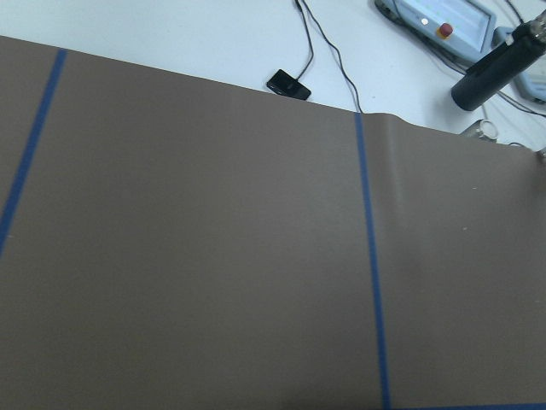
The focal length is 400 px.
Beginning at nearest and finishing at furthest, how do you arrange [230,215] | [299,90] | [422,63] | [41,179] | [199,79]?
1. [41,179]
2. [230,215]
3. [199,79]
4. [299,90]
5. [422,63]

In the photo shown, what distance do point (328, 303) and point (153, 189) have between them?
0.234m

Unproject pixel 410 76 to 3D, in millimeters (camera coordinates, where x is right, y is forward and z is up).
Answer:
(293, 841, 277)

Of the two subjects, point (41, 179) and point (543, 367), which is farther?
point (543, 367)

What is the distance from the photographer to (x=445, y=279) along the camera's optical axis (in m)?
0.535

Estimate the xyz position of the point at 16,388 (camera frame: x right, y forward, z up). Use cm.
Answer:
(-20.8, 31.8, -14.7)

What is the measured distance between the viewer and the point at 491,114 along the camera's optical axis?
884 millimetres

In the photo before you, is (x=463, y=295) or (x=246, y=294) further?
(x=463, y=295)

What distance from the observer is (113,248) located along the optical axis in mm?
388

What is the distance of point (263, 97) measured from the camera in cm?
53.1

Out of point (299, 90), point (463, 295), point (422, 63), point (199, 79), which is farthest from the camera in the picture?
point (422, 63)

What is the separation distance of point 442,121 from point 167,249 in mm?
657

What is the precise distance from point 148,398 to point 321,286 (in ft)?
0.698

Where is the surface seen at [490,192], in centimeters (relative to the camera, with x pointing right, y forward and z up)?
(35.2, 63.9, 2.3)

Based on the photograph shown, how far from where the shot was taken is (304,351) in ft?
1.387

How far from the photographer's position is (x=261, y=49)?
28.26 inches

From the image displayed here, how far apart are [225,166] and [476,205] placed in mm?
402

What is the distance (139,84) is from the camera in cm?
46.9

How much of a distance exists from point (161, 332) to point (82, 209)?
14.4 cm

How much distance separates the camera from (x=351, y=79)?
77.4 centimetres

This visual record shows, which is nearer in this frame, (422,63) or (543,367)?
(543,367)

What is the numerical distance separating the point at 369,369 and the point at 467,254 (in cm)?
24.0

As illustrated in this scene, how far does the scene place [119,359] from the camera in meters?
0.354
